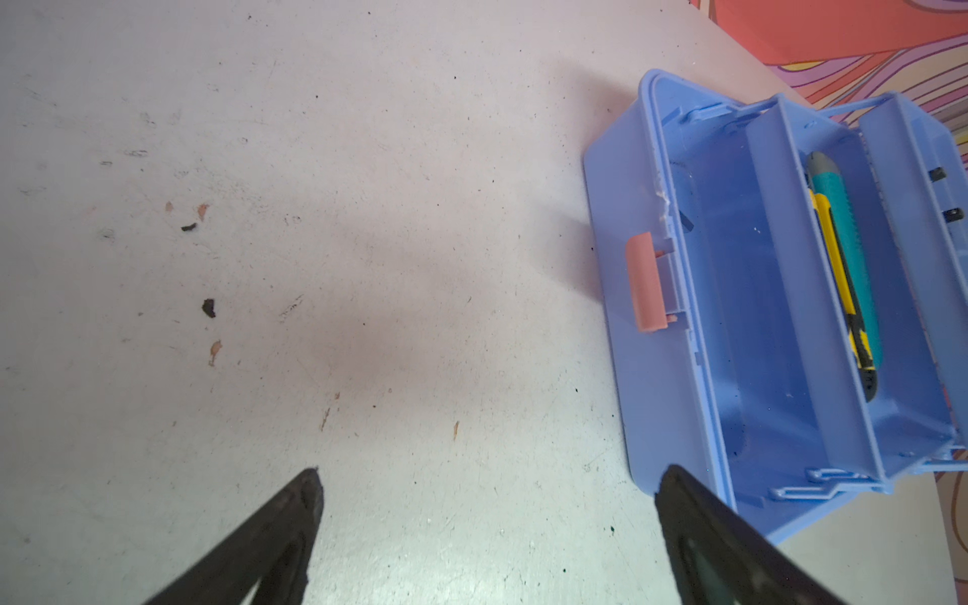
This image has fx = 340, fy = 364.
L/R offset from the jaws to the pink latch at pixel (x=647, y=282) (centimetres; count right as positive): 9
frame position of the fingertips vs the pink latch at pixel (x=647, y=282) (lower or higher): lower
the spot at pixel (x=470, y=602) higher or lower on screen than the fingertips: lower
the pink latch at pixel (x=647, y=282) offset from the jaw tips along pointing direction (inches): 4
